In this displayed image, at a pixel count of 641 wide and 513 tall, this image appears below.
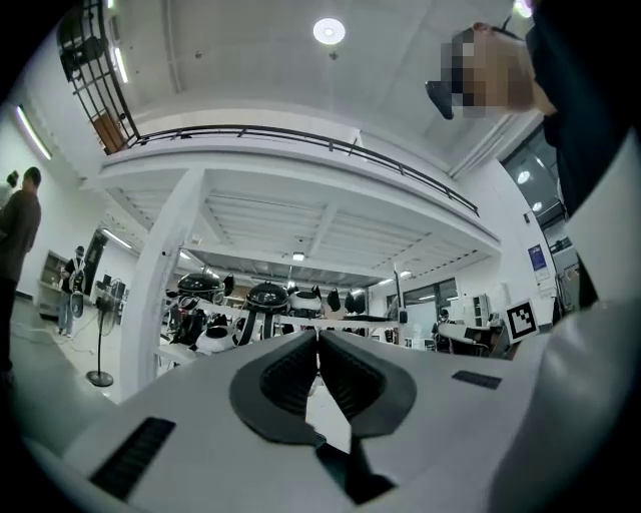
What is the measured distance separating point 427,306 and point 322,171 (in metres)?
5.035

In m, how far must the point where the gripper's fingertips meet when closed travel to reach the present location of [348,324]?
1.097

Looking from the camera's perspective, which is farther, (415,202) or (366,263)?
(366,263)

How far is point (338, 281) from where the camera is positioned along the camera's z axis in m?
1.612

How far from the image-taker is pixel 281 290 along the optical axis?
3.739 ft

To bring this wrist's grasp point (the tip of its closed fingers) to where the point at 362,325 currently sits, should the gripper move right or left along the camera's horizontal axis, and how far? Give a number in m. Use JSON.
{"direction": "right", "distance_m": 0.333}

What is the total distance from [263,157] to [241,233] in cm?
192.5

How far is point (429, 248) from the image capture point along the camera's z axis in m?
2.853

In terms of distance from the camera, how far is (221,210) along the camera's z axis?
7.338 ft

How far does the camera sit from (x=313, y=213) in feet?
7.279

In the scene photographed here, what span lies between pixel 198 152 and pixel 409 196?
256.4 cm

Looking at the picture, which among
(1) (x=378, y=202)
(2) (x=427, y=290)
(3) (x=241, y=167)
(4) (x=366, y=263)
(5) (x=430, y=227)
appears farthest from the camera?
(2) (x=427, y=290)

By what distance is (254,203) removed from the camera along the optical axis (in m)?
2.074

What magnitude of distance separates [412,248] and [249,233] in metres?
3.350

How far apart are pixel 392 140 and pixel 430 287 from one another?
443.2cm

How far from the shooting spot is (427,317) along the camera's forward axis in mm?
4017

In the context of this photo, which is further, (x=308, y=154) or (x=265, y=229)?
(x=265, y=229)

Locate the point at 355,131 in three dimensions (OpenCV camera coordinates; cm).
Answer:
(87.8, -299.9, 296.9)

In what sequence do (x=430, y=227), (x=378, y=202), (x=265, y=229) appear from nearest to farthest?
(x=378, y=202), (x=430, y=227), (x=265, y=229)

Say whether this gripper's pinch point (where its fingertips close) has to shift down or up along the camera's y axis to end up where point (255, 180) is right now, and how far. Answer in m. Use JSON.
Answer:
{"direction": "up", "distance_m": 0.842}

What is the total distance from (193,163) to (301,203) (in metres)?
1.405

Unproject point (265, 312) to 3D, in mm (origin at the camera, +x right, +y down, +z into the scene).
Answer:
(-347, 367, 942)

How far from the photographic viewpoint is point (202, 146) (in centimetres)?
120.8

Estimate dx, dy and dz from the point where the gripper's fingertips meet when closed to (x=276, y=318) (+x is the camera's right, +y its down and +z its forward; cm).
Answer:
(-28.6, 35.9, 84.7)

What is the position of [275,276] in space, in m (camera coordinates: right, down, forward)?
(-0.471, 0.214, 1.642)

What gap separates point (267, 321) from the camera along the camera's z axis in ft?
2.999

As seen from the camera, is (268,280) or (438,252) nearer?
(268,280)
